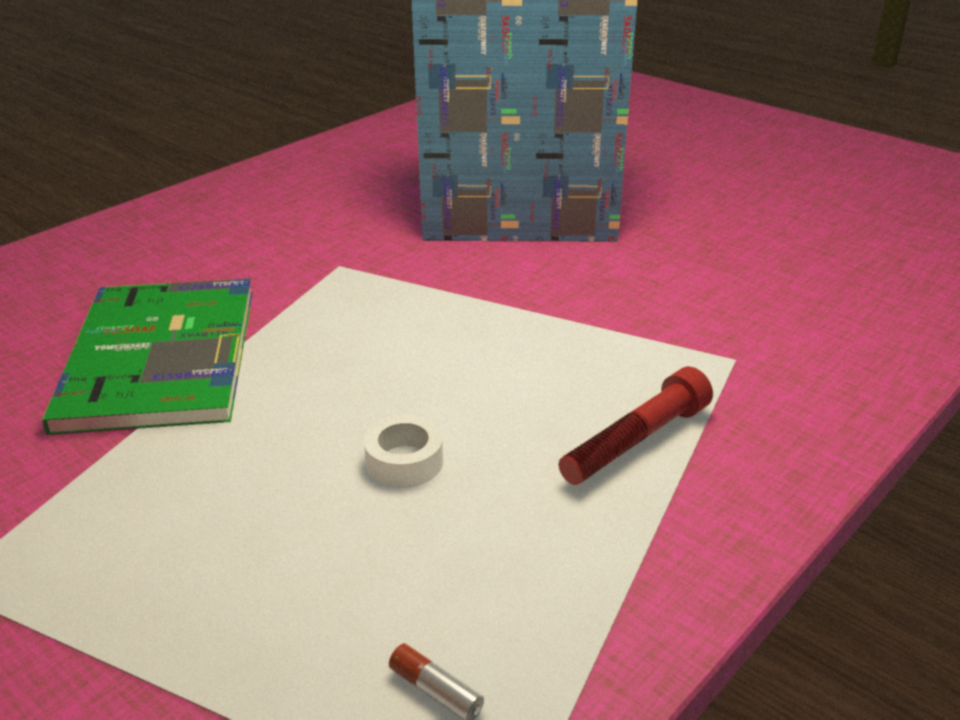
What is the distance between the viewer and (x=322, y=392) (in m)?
0.685

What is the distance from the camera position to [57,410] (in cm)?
64.8

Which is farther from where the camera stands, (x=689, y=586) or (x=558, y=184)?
(x=558, y=184)

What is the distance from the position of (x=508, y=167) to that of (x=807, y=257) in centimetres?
27.1

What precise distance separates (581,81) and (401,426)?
1.128ft

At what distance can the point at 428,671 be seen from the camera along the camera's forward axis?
470 millimetres

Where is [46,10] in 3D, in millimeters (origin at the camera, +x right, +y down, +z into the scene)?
(-1744, -1406, 3937)

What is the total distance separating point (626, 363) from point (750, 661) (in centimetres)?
70.0

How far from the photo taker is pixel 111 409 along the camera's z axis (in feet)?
2.128

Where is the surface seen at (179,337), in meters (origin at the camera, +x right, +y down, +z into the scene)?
(-0.222, -0.017, 0.722)

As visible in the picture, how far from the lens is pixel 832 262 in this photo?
84.1 centimetres

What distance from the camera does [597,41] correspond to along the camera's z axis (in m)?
0.776

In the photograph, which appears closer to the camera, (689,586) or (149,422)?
(689,586)

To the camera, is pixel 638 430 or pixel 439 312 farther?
pixel 439 312

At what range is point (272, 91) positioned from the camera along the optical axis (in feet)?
10.156

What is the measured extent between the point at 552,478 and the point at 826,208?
481 mm

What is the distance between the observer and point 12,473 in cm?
61.8
